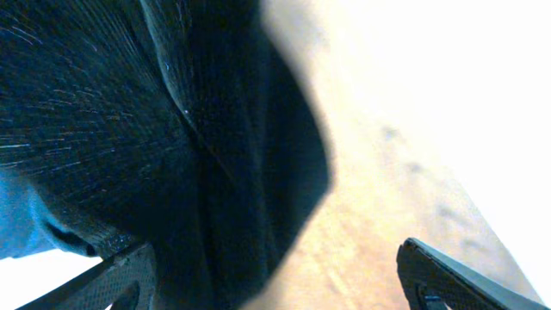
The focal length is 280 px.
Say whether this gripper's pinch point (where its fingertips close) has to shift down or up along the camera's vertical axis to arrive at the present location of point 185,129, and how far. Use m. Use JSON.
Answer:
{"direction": "up", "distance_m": 0.064}

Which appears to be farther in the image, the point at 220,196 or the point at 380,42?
the point at 380,42

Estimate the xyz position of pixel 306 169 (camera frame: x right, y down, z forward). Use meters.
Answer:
(0.039, 0.019, 0.391)

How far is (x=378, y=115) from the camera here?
0.465 metres

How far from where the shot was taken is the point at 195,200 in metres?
0.309

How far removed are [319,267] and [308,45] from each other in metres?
0.319

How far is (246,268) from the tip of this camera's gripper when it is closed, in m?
0.259

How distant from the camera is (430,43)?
16.69 inches

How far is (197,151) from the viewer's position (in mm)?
322

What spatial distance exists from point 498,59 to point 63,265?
57.0 cm

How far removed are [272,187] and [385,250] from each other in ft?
0.740

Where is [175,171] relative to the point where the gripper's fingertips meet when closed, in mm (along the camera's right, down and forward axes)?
(-110, -16, 207)

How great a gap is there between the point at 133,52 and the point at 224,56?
101mm

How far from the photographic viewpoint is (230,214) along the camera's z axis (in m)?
0.329

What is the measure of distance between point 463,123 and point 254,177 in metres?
0.383

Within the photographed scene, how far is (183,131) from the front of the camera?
31.8 centimetres

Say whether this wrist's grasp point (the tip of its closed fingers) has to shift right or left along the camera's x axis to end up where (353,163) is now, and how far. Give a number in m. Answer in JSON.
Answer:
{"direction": "right", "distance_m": 0.117}

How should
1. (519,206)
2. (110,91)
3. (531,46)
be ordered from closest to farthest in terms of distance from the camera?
(110,91) → (531,46) → (519,206)

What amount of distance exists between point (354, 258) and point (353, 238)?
3.0cm

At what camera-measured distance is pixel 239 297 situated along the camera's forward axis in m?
0.325

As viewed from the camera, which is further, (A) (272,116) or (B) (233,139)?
(A) (272,116)

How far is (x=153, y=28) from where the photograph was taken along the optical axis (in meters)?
0.301

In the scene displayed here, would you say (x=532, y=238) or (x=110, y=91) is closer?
(x=110, y=91)

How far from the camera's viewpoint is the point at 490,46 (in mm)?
377

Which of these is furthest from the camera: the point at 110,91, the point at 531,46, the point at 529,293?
the point at 529,293

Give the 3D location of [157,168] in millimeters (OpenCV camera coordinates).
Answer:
(-126, 13, 292)

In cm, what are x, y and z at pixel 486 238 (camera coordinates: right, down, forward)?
(43.7, 17.2, 57.8)
